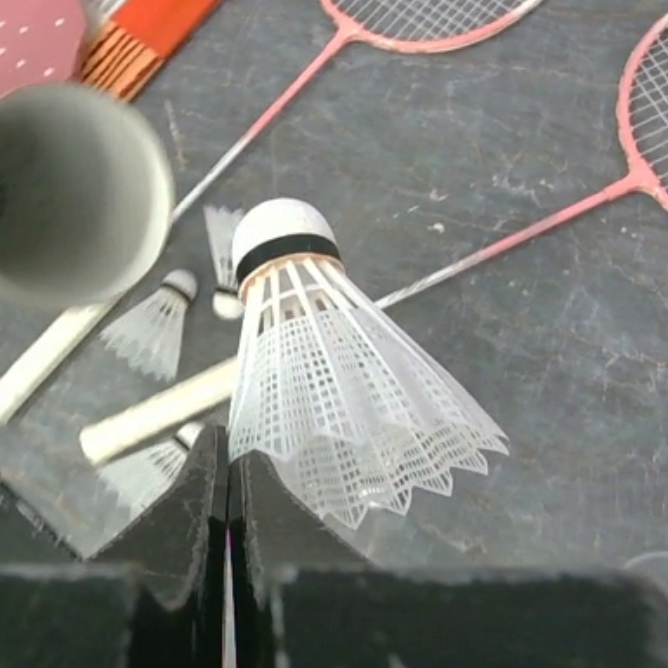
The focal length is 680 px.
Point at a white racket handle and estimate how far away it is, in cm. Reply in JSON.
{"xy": [202, 391], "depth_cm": 48.6}
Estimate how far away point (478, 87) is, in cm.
48.9
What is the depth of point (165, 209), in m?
0.22
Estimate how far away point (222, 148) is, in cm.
54.6
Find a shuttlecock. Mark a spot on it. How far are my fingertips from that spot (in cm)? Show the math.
Where the fingertips would meet: at (230, 443), depth ≈ 14.9 cm
Shuttlecock: at (144, 337), depth ≈ 53.2 cm
Ahead = object depth − fingertip depth = 53.2 − 14.9 = 38.3 cm
Right of the fingertips ≈ -7.2 cm
Down from the fingertips ≈ -3.0 cm
Distance = √(ahead² + right² + down²) = √(38.3² + (-7.2)² + (-3.0)²) = 39.1 cm
